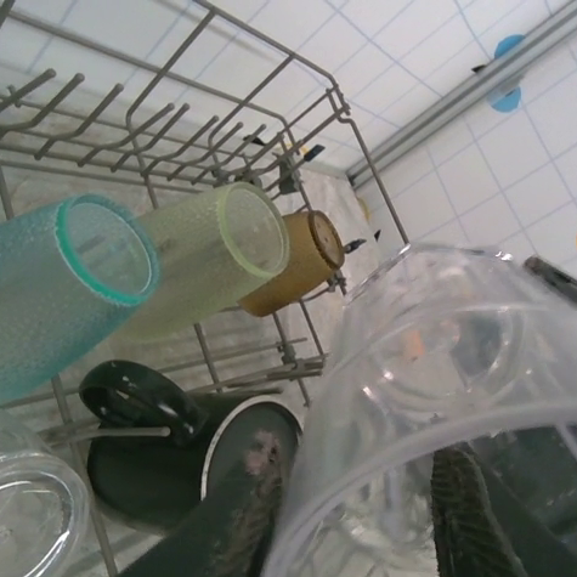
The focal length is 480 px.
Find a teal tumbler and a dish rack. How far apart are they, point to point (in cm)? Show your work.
Teal tumbler: at (58, 273), depth ≈ 18.8 cm
Dish rack: at (162, 158), depth ≈ 42.0 cm
Gap in the image plane ≈ 12.3 cm
Depth gap = 42.0 - 18.8 = 23.2 cm
Distance = √(gap in the image plane² + depth gap²) = √(12.3² + 23.2²) = 26.3 cm
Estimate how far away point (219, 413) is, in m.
0.231
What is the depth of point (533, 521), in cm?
6.0
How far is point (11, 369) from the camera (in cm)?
20.7
